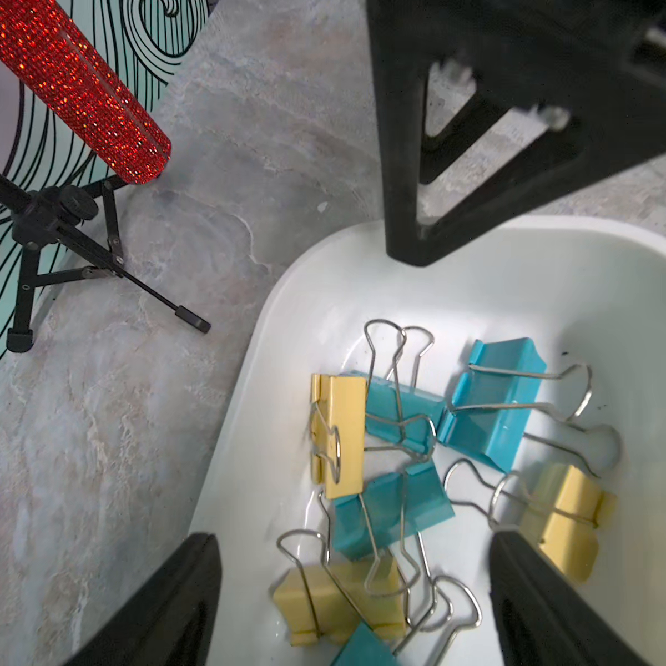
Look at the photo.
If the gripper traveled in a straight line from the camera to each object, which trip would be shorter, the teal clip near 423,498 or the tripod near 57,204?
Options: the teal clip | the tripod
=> the teal clip
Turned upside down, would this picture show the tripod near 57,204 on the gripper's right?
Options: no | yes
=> yes
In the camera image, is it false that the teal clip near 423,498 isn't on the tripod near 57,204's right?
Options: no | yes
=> yes
